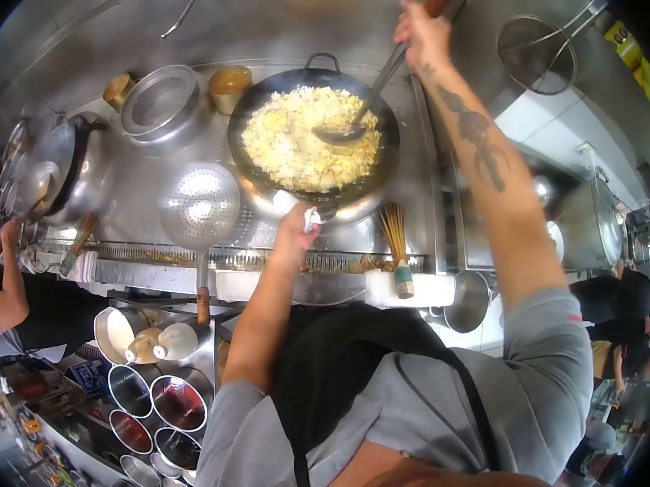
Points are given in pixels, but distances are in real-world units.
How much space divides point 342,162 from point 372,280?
1.092ft

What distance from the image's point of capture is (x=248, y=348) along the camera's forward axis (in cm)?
35.6

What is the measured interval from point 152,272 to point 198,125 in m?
0.533

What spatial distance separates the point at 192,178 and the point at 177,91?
0.341m

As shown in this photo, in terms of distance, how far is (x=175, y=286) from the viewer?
0.641 meters

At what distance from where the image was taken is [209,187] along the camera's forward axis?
69.1 cm

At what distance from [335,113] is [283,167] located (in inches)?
9.04

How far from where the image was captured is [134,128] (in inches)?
24.02

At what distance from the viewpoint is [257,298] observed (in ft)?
1.360

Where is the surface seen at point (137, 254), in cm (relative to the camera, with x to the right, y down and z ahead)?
(-65.1, 3.6, 68.9)

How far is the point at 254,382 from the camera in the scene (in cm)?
32.3

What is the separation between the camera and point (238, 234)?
28.66 inches

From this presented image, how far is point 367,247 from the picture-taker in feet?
2.597

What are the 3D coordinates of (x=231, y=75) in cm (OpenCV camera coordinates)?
(-32.4, -60.1, 69.4)

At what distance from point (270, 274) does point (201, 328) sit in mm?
369

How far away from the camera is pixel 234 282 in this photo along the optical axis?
679 millimetres

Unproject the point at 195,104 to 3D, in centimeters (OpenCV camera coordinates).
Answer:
(-43.8, -48.3, 67.5)

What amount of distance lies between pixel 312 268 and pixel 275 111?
469 millimetres
